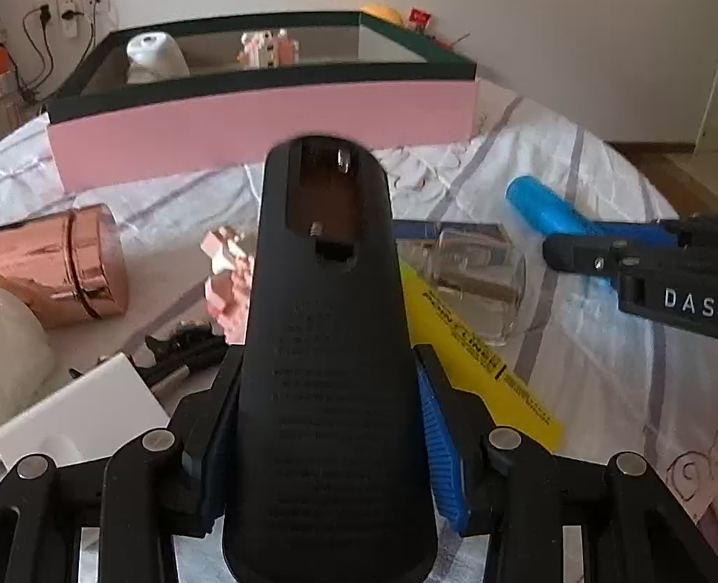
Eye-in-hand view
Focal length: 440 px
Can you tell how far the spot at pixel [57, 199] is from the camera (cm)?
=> 20.3
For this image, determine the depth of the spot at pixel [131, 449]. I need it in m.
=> 0.069
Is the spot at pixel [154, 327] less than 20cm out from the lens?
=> yep
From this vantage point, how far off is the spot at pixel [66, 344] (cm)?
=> 13.7
